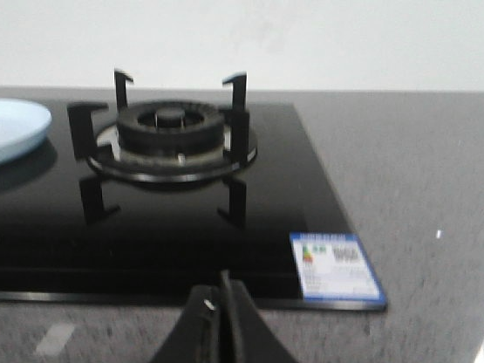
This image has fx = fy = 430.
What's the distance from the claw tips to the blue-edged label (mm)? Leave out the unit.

169

